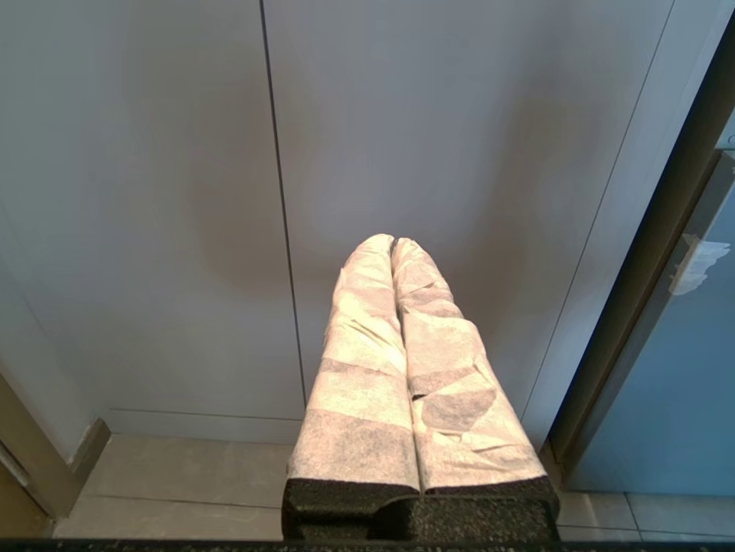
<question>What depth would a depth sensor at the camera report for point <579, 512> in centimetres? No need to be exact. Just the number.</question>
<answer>109</answer>
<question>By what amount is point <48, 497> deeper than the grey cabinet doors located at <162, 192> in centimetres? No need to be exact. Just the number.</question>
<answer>27</answer>
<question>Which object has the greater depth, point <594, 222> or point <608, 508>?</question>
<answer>point <608, 508></answer>
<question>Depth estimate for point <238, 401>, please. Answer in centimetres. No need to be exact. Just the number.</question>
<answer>109</answer>
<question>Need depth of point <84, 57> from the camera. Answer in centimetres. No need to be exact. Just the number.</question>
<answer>61</answer>
